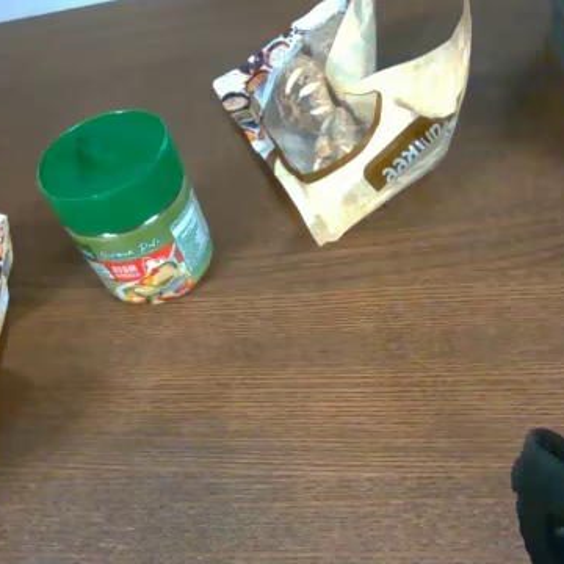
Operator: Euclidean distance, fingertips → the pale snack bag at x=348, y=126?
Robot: 24.0 cm
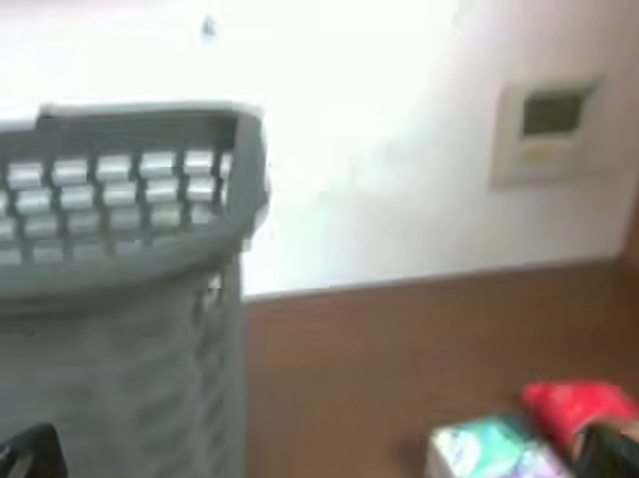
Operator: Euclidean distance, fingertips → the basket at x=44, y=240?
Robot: 43.1 cm
